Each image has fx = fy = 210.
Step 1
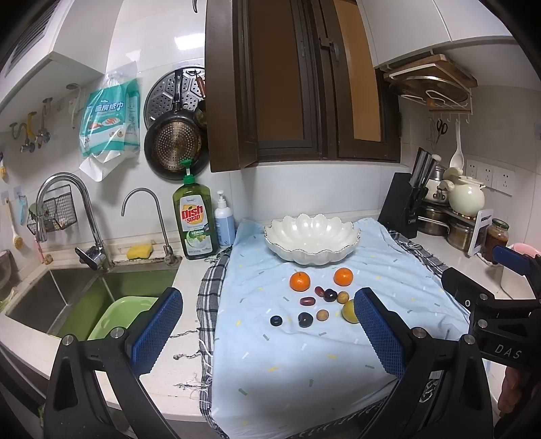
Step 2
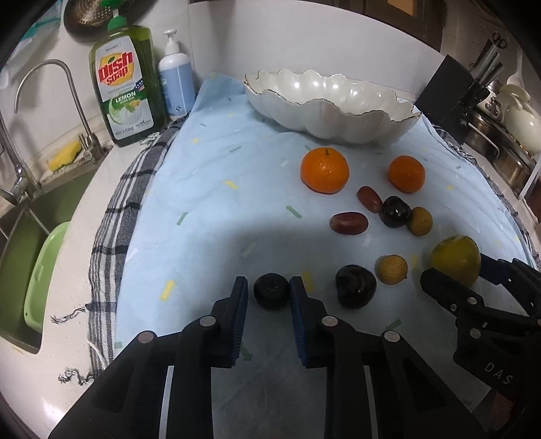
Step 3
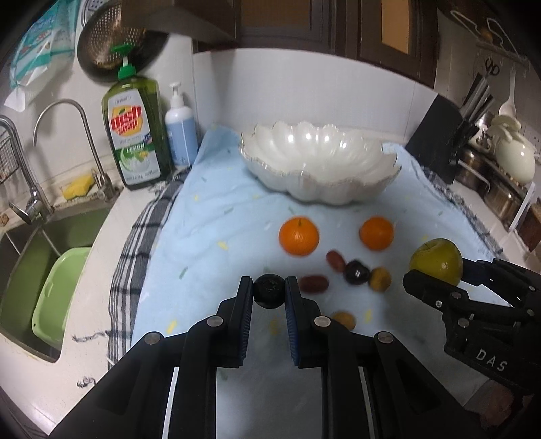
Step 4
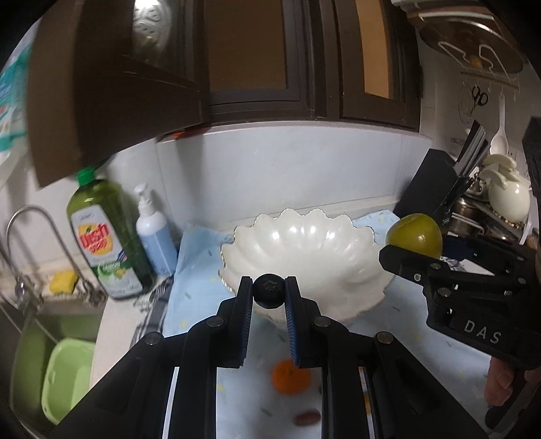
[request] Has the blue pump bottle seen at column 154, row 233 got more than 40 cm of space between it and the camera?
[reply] No
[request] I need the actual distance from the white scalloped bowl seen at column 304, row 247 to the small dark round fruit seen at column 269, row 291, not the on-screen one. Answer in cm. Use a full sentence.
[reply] The segment joining the white scalloped bowl seen at column 304, row 247 and the small dark round fruit seen at column 269, row 291 has a length of 31.4 cm.
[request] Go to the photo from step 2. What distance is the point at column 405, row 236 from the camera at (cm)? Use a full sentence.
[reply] The distance between the lens and the point at column 405, row 236 is 15.6 cm.
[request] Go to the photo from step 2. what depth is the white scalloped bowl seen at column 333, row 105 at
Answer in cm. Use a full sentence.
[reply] The z-distance from the camera to the white scalloped bowl seen at column 333, row 105 is 17.2 cm.
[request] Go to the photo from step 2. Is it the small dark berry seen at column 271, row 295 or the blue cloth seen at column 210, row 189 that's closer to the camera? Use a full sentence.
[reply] Depth-wise, of the small dark berry seen at column 271, row 295 and the blue cloth seen at column 210, row 189, the nearer is the small dark berry.
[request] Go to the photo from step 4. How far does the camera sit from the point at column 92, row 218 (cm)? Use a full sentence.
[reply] Looking through the camera, the point at column 92, row 218 is about 22.6 cm away.
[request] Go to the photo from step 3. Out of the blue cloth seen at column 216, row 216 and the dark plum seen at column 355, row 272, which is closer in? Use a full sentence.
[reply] Comparing the blue cloth seen at column 216, row 216 and the dark plum seen at column 355, row 272, the smaller distance from the camera belongs to the dark plum.
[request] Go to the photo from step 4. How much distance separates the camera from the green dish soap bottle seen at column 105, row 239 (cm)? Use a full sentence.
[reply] The green dish soap bottle seen at column 105, row 239 appears at a camera distance of 25.0 cm.
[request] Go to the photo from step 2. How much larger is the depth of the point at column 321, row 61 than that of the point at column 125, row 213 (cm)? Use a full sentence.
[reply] Relative to the camera, the point at column 321, row 61 is deeper than the point at column 125, row 213 by 16.1 cm.
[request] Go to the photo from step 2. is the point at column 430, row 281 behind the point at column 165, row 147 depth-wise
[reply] No
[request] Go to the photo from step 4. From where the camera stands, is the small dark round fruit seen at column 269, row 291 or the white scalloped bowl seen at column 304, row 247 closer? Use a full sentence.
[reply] Checking the small dark round fruit seen at column 269, row 291 against the white scalloped bowl seen at column 304, row 247, the one with less depth is the small dark round fruit.
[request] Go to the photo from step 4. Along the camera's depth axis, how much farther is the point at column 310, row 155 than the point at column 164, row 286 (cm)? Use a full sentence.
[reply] Depth-wise, the point at column 310, row 155 exceeds the point at column 164, row 286 by 6.3 cm.
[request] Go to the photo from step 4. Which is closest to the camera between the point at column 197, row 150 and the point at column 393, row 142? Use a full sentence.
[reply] Comparing the point at column 197, row 150 and the point at column 393, row 142, the smaller distance from the camera belongs to the point at column 197, row 150.
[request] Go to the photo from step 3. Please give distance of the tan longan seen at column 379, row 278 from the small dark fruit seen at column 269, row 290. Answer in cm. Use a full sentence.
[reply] Going straight from the tan longan seen at column 379, row 278 to the small dark fruit seen at column 269, row 290 covers 13.6 cm.
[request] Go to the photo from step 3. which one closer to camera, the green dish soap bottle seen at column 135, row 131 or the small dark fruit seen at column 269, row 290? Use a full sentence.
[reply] The nearer to the camera, of the green dish soap bottle seen at column 135, row 131 and the small dark fruit seen at column 269, row 290, is the small dark fruit.
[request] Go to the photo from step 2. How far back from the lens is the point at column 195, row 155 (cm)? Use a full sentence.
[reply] The point at column 195, row 155 sits 22.7 cm from the camera.
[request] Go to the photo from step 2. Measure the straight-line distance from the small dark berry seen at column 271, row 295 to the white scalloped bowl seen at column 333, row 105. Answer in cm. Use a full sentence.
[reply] The estimated distance from the white scalloped bowl seen at column 333, row 105 to the small dark berry seen at column 271, row 295 is 18.3 cm.
